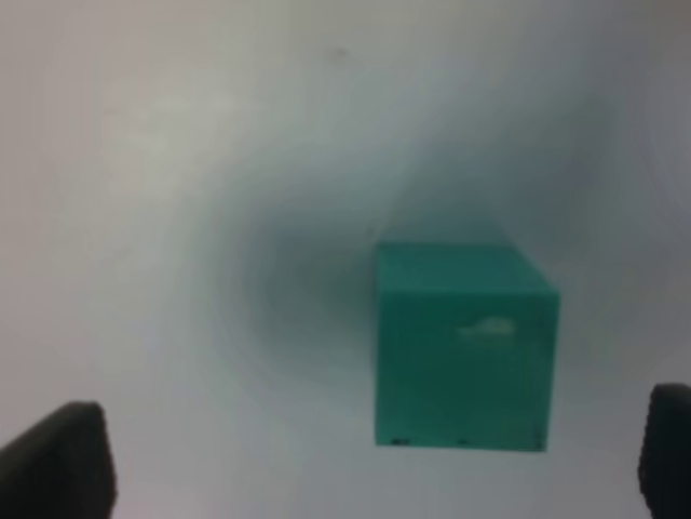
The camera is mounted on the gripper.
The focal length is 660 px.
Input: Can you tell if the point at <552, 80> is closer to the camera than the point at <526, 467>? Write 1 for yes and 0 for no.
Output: 1
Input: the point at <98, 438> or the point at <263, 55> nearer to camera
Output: the point at <98, 438>
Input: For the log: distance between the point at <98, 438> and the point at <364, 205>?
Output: 8.6 centimeters
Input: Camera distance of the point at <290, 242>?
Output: 17.3 centimeters
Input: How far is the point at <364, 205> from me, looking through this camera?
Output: 17.1 centimeters
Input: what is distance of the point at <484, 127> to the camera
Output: 16.6 centimeters
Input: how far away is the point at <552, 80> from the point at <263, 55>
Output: 7.1 centimeters
